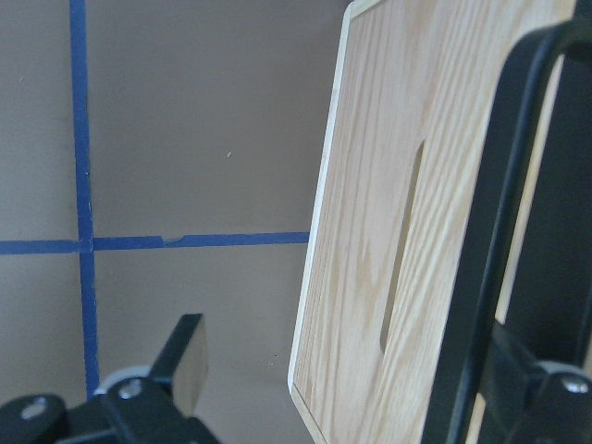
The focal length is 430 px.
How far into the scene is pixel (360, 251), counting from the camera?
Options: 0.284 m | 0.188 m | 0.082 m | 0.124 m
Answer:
0.284 m
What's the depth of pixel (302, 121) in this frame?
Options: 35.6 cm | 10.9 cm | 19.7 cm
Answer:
35.6 cm
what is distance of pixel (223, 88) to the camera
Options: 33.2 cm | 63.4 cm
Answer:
33.2 cm
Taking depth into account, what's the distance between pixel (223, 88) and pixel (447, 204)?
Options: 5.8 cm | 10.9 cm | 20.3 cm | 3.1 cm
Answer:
20.3 cm
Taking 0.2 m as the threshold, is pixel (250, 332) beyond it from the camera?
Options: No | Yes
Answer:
Yes
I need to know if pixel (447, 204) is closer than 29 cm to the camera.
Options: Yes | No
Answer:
Yes
